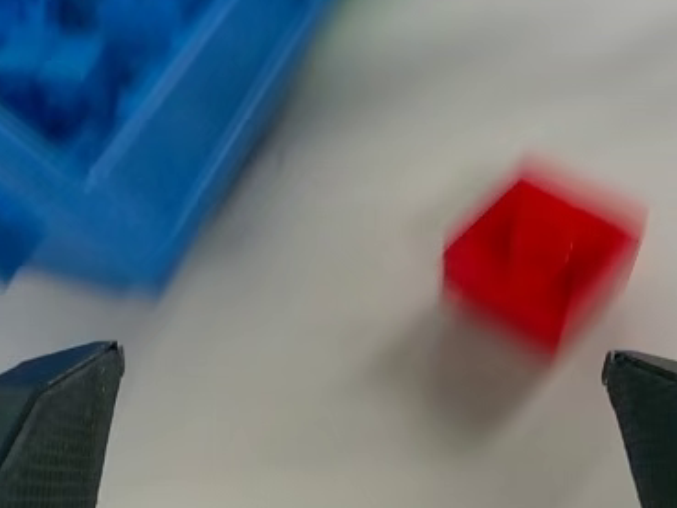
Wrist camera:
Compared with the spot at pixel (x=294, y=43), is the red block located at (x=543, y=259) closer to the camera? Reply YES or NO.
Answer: YES.
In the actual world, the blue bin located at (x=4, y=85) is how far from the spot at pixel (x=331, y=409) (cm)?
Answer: 15.2 centimetres.
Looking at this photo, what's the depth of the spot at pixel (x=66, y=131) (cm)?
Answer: 23.0 centimetres.
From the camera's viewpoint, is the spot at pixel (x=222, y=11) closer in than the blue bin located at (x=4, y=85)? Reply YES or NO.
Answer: YES.
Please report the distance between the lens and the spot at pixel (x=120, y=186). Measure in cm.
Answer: 17.1 centimetres.
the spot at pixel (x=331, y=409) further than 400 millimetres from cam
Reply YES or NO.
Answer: NO.
